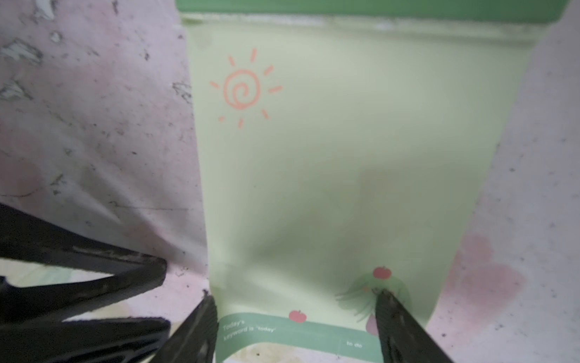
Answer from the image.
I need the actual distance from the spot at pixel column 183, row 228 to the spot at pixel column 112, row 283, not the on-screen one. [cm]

3.9 centimetres

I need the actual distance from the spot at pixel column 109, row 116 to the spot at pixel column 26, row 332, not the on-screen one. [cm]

7.0 centimetres

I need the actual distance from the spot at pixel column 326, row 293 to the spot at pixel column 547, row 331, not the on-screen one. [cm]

9.7 centimetres

